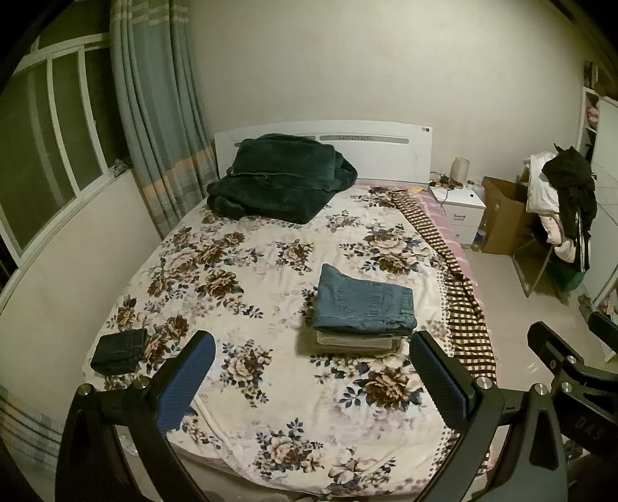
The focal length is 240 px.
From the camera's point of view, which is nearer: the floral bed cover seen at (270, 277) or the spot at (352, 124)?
floral bed cover seen at (270, 277)

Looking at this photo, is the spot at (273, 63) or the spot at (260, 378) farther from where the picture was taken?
spot at (273, 63)

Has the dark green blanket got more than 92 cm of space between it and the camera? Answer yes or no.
yes

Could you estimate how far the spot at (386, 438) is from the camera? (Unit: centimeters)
47.4

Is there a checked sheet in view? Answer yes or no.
yes

